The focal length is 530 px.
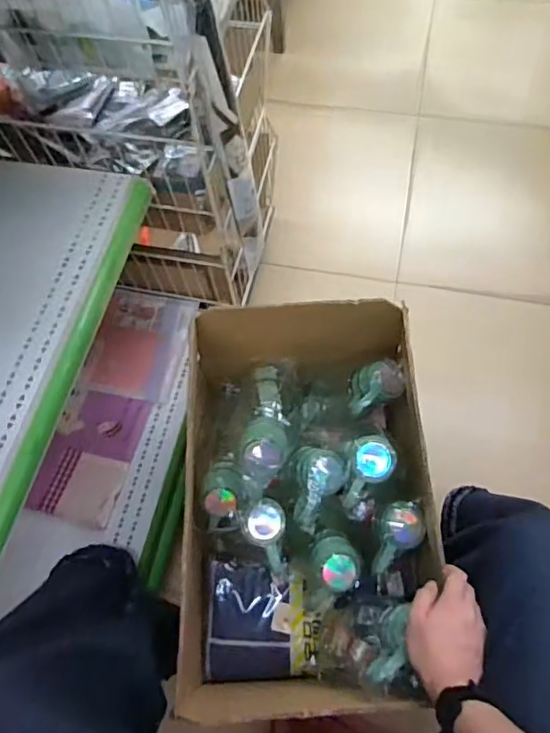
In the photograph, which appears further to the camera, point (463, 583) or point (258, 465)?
point (258, 465)

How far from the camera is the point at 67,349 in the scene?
0.671 metres

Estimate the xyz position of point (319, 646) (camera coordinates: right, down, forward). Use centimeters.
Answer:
(6.6, 41.3, 80.6)

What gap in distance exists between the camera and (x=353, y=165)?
1.474 metres

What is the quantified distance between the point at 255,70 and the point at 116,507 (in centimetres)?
83.0

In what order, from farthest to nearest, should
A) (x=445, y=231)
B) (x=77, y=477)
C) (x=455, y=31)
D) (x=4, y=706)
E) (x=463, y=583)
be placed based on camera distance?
(x=455, y=31) → (x=445, y=231) → (x=77, y=477) → (x=463, y=583) → (x=4, y=706)

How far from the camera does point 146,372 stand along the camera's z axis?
1060mm

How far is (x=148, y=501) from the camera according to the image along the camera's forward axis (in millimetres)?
970

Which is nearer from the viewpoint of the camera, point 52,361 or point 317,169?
point 52,361

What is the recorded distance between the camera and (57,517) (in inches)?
37.10

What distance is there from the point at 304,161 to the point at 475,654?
4.184 ft

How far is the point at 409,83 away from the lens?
1581mm

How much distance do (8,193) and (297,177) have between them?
2.793ft

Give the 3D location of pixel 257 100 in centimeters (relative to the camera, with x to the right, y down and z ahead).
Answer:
(-3.4, -50.7, 99.4)

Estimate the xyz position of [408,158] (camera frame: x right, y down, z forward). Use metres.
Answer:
(0.373, -0.585, 1.468)

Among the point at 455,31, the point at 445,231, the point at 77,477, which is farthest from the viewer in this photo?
the point at 455,31

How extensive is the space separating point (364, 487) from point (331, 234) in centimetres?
82.9

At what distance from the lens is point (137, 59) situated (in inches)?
24.83

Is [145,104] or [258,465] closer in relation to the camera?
[258,465]

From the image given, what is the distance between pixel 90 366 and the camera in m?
1.059

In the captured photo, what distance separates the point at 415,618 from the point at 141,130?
904mm

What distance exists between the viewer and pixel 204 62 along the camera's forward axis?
25.16 inches

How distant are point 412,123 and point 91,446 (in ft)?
4.079
